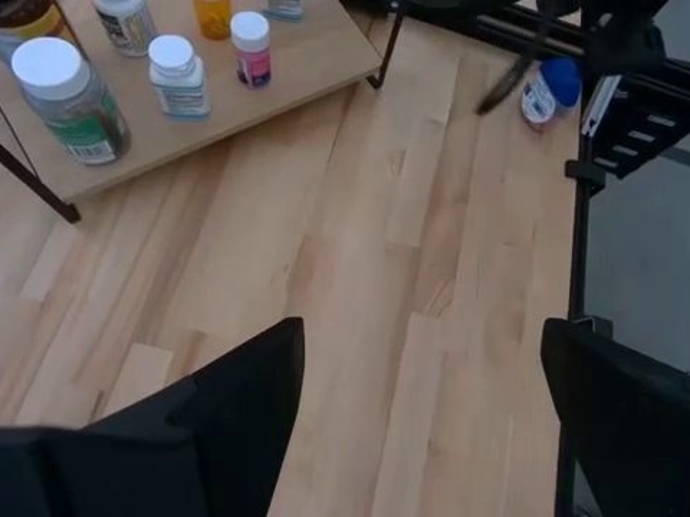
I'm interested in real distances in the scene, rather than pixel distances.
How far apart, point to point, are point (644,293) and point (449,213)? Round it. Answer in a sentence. The distance is about 1.34 m.
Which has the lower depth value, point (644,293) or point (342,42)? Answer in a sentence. The nearer one is point (342,42).
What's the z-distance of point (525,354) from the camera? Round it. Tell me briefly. Approximately 0.53 m.
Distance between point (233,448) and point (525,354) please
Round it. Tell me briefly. About 0.53 m, straight-line.
